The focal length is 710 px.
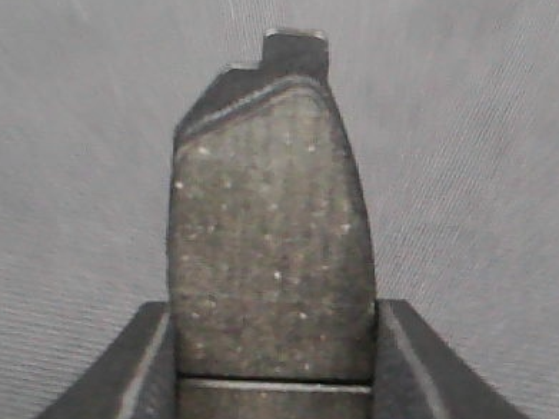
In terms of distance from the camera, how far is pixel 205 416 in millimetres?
120

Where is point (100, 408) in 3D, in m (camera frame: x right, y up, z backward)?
(-0.021, -0.023, -0.084)

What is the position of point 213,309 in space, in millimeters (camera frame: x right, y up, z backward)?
(-11, -16, -115)

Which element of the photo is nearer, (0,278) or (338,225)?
(338,225)

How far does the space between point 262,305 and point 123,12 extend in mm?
229

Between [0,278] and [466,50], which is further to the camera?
[466,50]

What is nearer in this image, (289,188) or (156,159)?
(289,188)

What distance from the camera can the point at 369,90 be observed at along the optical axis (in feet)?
0.958

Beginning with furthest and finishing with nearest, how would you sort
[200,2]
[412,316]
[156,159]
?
[200,2]
[156,159]
[412,316]

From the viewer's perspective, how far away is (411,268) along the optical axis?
26.9 centimetres

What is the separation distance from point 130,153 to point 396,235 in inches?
4.40

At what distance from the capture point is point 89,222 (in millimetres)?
280

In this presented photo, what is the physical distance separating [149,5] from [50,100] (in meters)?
0.061

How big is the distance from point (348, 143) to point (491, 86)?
0.649 feet

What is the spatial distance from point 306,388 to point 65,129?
207 millimetres

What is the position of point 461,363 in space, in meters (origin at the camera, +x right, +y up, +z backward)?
(0.024, -0.021, -0.097)

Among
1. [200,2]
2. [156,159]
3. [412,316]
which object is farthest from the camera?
[200,2]

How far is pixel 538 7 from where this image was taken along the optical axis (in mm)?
301

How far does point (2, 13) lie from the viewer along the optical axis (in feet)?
1.020

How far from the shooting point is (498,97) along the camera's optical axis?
0.289 m

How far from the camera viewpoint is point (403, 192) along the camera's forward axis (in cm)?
27.8

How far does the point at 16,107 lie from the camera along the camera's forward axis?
29.6 centimetres

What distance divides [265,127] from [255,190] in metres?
0.010
